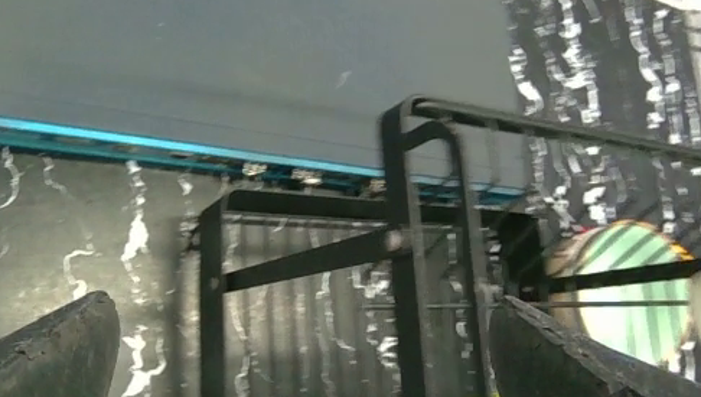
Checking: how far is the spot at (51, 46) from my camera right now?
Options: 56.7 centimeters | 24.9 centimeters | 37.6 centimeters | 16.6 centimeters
37.6 centimeters
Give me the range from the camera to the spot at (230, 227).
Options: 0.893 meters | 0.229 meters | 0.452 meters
0.452 meters
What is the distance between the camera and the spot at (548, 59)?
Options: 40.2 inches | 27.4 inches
27.4 inches
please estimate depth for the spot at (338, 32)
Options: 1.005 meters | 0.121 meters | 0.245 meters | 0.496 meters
0.496 meters
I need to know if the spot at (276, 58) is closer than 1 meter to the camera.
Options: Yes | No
Yes
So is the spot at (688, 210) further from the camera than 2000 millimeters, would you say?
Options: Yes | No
No
